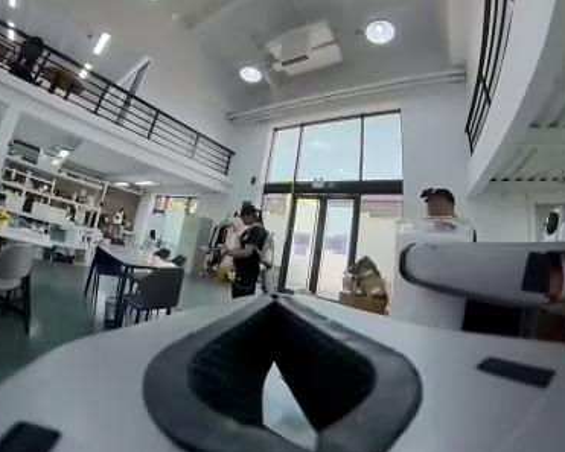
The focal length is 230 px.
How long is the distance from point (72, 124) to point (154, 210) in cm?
427.1

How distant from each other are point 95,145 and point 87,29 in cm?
304.5

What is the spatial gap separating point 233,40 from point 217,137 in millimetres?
2559

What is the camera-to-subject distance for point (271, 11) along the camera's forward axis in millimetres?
3405

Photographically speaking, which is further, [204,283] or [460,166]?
[204,283]

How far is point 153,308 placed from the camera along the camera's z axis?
169.9 centimetres

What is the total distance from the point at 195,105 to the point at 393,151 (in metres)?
4.777

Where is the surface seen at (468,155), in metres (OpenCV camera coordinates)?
(3.264, -1.102, 3.293)

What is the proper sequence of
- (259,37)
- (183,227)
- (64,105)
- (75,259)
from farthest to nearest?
1. (183,227)
2. (259,37)
3. (75,259)
4. (64,105)

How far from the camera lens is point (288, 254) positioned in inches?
204.17

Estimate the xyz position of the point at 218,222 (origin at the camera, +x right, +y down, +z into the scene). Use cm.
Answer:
(-171.0, -6.0, 603.6)

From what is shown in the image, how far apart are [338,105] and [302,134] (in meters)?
1.169

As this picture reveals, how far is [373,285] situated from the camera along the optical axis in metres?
3.568

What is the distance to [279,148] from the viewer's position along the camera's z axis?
19.017 ft

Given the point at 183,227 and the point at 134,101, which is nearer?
the point at 134,101

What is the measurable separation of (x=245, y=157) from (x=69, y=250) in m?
4.609

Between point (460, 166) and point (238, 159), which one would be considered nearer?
point (460, 166)

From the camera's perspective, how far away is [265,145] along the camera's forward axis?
573.2cm

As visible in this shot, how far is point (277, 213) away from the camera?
17.958 ft

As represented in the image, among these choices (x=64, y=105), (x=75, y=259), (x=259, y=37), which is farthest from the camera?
(x=259, y=37)

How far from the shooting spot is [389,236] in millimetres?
4170

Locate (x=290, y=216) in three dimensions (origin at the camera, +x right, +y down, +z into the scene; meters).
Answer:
(0.177, -0.206, 5.281)

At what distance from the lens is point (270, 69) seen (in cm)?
463.8
